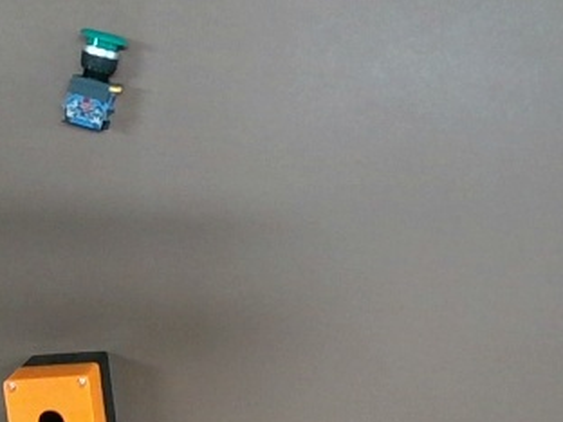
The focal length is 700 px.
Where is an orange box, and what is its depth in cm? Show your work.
Pixel: (60, 399)
Opposite edges: (8, 413), (113, 407)
Size in the image = √((113 − 8)² + (413 − 407)²) = 105 px
Real size ≈ 8.7 cm
Distance = focal length × real size ÷ size in the image = 700 × 8.7 ÷ 105 = 58.0 cm
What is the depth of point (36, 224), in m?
0.61
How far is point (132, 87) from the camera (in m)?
0.59
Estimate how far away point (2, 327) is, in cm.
63.2
